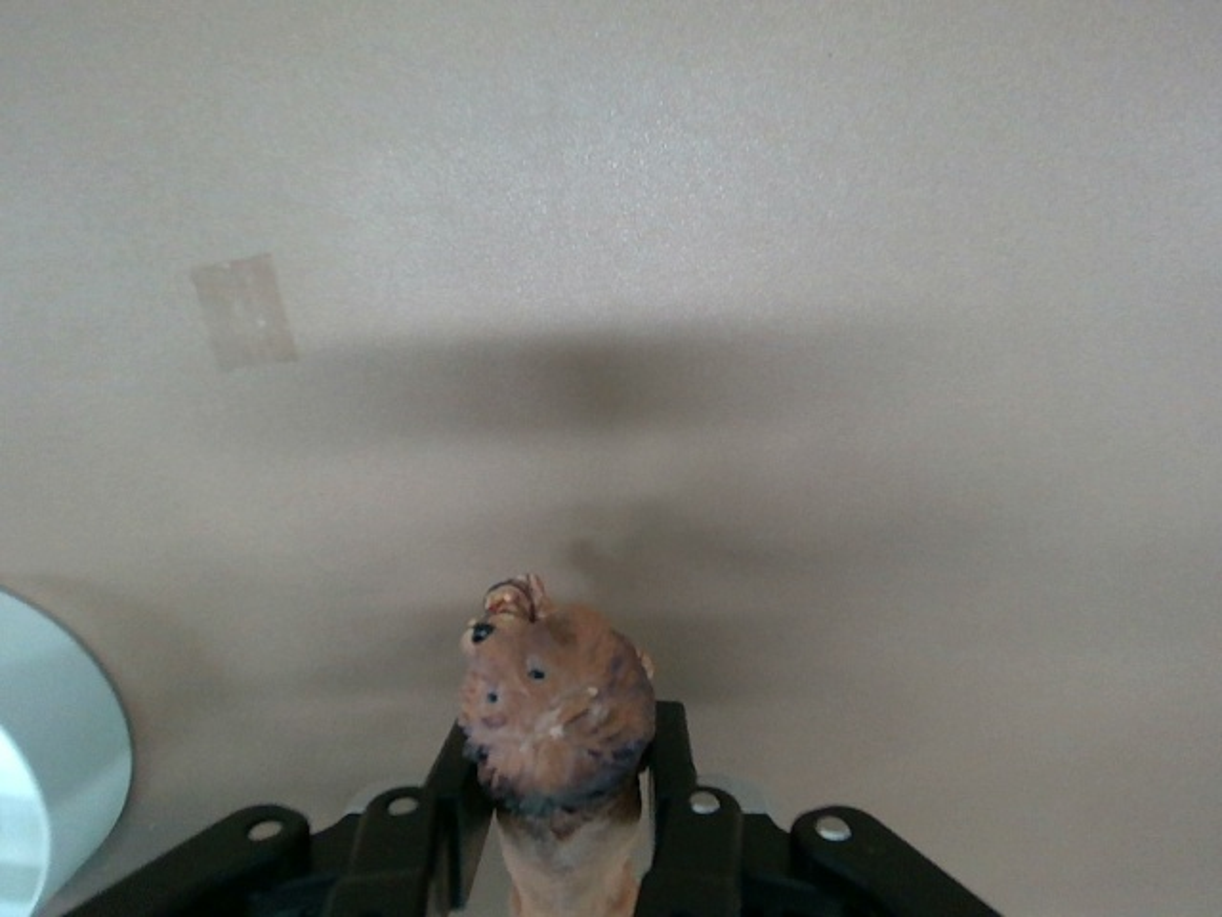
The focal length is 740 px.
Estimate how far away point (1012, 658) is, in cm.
23.9
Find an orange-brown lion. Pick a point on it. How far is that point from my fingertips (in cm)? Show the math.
Where the fingertips would meet: pixel (570, 746), depth ≈ 16.4 cm
Orange-brown lion: pixel (556, 705), depth ≈ 11.6 cm
Forward = object depth − fingertip depth = 11.6 − 16.4 = -4.8 cm
Right of the fingertips ≈ 0.1 cm
Down from the fingertips ≈ -2.5 cm
Distance = √(forward² + right² + down²) = √((-4.8)² + 0.1² + (-2.5)²) = 5.4 cm
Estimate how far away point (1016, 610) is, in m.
0.235
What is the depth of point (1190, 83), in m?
0.198
